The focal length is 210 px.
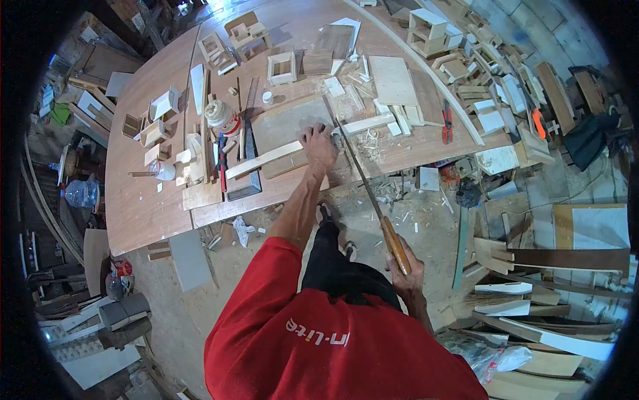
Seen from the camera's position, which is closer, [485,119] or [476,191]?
[485,119]

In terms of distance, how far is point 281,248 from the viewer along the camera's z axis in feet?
1.115

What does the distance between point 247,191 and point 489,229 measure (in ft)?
5.667

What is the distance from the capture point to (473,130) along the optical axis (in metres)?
0.539

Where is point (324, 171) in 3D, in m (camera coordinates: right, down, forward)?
(-0.015, -0.082, 0.477)

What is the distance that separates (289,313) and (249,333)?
0.067m

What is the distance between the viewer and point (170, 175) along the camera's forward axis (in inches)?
23.00

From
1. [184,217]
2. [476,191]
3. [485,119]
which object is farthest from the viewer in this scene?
[476,191]

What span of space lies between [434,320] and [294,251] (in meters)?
1.532

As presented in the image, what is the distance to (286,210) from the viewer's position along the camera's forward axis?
1.275ft

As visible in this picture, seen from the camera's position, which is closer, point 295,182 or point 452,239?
point 295,182

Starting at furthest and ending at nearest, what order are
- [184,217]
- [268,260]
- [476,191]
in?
[476,191], [184,217], [268,260]

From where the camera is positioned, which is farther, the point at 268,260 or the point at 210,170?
the point at 210,170

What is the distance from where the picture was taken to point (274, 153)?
54.9 cm

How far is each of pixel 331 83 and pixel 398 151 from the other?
305mm

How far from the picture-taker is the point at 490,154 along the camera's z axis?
0.549 m

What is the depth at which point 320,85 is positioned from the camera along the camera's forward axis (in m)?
0.585

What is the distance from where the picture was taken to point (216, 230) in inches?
52.98

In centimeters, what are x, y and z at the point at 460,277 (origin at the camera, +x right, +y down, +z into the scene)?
(99.5, 53.9, 128.1)

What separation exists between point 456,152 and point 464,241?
3.418 feet

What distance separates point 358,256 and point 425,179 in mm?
672

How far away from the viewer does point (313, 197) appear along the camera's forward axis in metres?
0.442

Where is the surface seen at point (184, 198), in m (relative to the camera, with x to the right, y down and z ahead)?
(-0.505, -0.029, 0.579)
